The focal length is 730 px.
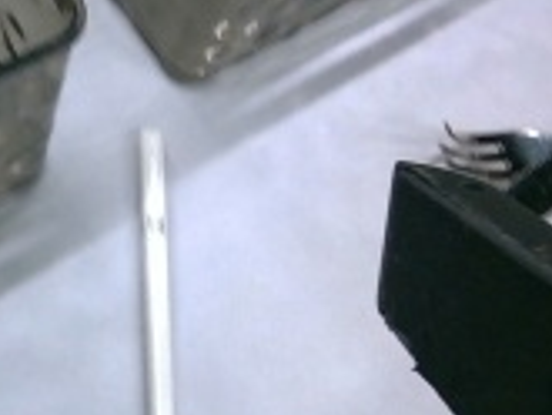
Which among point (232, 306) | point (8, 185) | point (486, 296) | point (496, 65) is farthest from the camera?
point (496, 65)

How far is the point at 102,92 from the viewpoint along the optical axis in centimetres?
22.6

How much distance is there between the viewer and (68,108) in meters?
0.22

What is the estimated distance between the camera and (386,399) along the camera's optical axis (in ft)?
0.73

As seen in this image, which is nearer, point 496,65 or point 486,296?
point 486,296

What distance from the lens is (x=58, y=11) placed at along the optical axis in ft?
0.50

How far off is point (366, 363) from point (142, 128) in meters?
0.10

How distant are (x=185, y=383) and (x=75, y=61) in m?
0.11

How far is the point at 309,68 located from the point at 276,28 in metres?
0.03

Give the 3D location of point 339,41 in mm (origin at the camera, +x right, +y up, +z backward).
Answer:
(21, 59, -266)

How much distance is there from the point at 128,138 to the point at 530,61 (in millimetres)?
156

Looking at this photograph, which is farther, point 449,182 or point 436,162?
point 436,162

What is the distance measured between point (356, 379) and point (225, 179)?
0.07 meters

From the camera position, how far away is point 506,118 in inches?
10.94

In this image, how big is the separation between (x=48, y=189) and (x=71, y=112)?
0.03 m

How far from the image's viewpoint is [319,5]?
0.803ft

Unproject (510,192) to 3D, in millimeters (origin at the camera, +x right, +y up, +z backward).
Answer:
(72, 5, -254)

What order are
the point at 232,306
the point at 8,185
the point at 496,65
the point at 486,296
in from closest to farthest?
the point at 486,296 < the point at 8,185 < the point at 232,306 < the point at 496,65

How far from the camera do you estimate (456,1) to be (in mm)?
292

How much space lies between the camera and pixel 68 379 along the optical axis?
0.629ft

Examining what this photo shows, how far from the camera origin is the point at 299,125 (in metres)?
0.25

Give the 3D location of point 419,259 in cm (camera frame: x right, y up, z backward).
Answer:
(1.8, -0.6, -10.0)

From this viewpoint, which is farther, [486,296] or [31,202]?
[31,202]
